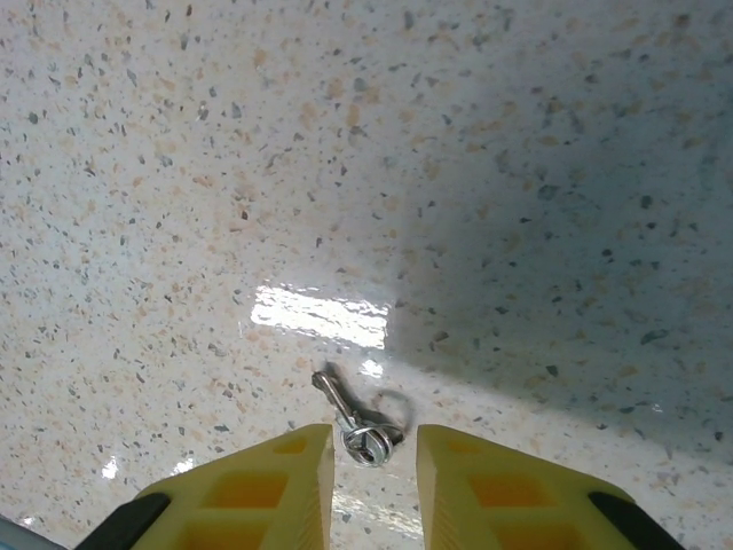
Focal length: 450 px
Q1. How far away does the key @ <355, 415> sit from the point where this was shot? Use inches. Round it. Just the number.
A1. 5

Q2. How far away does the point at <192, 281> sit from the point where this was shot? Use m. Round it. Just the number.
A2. 0.13

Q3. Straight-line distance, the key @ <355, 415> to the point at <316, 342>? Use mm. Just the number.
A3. 23

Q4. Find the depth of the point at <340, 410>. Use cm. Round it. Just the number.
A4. 12

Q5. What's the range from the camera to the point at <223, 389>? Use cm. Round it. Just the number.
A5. 14

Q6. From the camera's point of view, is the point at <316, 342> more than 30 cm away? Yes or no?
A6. No.

